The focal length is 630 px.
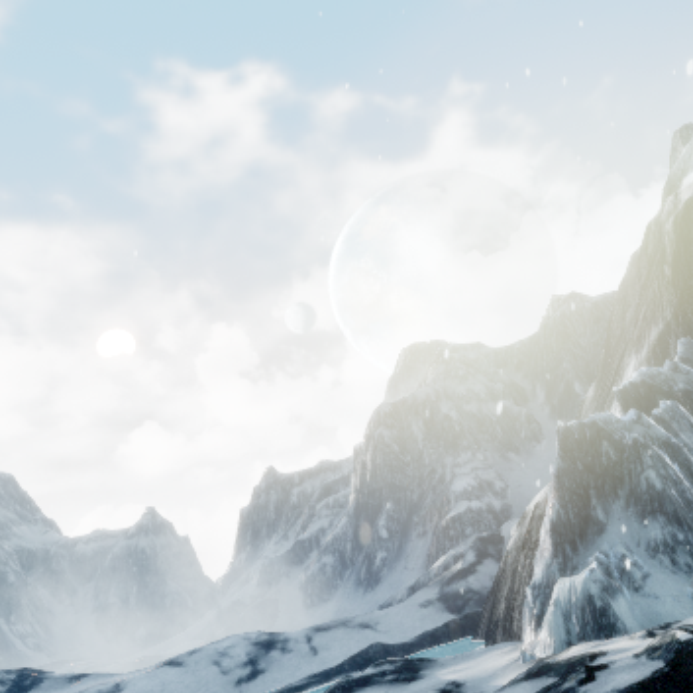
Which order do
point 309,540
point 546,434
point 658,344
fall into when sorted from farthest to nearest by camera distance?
1. point 309,540
2. point 546,434
3. point 658,344

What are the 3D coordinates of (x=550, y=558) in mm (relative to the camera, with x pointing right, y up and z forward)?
(7719, -7794, 23235)

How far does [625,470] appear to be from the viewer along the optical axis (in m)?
23.7

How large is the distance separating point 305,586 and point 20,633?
34650 mm

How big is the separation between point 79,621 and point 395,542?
46495 mm

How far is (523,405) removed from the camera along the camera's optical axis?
7479cm

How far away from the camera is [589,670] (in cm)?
1146

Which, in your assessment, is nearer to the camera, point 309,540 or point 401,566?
point 401,566

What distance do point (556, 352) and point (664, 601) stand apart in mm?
60135

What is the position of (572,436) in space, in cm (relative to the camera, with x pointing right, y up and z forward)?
(977, -383, 2612)

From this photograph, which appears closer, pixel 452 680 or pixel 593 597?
pixel 593 597

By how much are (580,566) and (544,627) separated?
307cm

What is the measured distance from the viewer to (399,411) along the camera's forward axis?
252 ft

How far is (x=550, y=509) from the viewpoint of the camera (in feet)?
81.2

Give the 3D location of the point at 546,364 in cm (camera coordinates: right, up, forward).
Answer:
(2553, -215, 7652)

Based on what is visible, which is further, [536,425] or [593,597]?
[536,425]

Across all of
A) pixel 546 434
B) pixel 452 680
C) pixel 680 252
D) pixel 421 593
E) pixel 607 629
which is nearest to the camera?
pixel 607 629

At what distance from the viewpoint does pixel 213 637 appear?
2756 inches

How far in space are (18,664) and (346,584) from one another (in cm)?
3716

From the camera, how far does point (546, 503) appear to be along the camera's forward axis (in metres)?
26.5

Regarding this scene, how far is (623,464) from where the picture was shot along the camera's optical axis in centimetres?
2390

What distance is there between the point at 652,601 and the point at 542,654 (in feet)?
12.4

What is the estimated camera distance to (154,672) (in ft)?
128
